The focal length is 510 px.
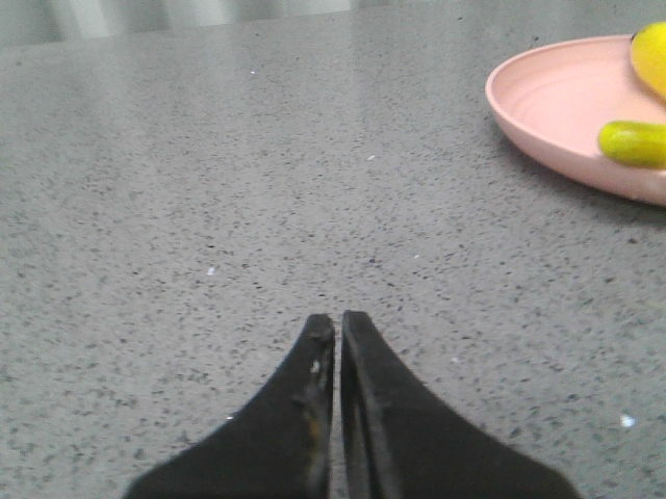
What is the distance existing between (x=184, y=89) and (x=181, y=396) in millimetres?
311

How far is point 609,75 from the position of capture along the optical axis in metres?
0.327

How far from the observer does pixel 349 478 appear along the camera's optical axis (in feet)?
0.308

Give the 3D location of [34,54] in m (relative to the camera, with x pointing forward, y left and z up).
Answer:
(0.564, 0.325, 0.190)

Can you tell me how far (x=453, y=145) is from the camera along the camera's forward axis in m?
0.290

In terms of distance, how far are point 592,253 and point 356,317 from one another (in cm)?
13.3

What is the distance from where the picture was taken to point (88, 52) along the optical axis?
0.551 metres

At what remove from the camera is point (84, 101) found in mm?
415

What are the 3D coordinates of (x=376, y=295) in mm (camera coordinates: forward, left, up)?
(193, -16, -25)

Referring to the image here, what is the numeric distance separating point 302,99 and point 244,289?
0.209 metres

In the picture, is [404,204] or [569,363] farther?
[404,204]

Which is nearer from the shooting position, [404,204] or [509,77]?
[404,204]

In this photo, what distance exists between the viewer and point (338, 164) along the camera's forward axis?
284 mm

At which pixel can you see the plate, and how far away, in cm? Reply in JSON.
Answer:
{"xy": [552, 104], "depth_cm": 30.7}

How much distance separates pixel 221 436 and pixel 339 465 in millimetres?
90

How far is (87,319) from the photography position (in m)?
0.198

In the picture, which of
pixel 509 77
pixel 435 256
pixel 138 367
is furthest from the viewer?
pixel 509 77

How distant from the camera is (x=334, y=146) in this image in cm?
30.4
